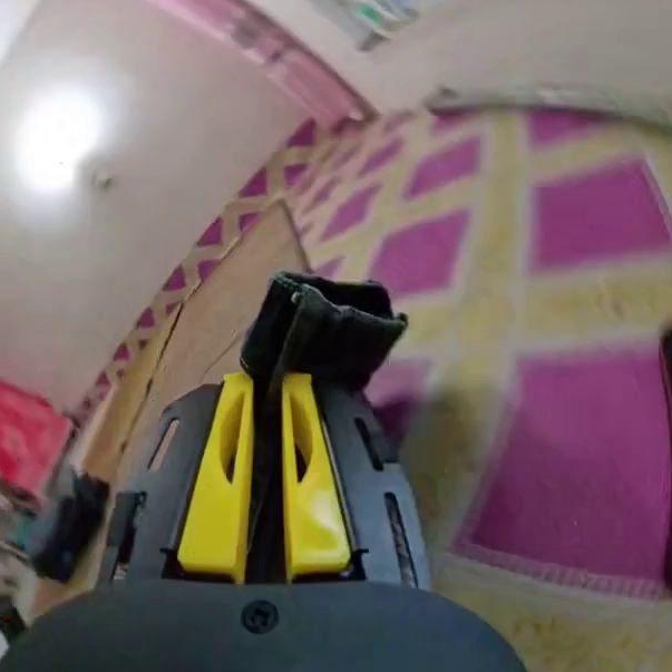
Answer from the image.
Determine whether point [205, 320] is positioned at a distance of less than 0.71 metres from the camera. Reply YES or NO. NO
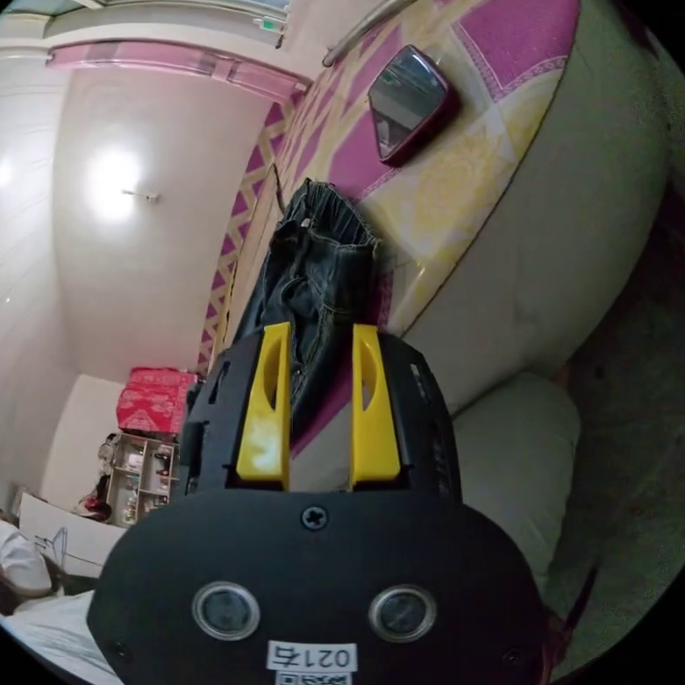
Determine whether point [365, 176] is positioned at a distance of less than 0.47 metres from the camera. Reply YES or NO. YES
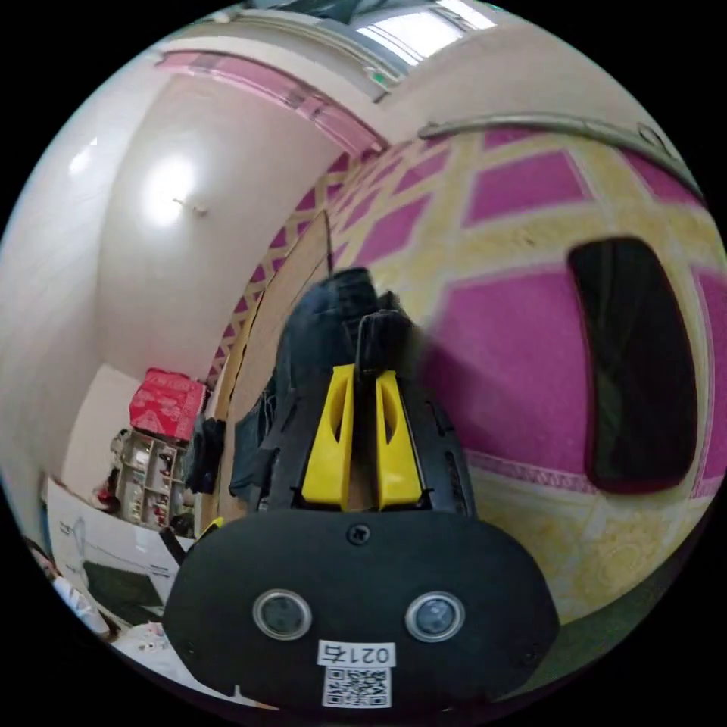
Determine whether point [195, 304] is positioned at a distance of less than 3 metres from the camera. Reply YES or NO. YES
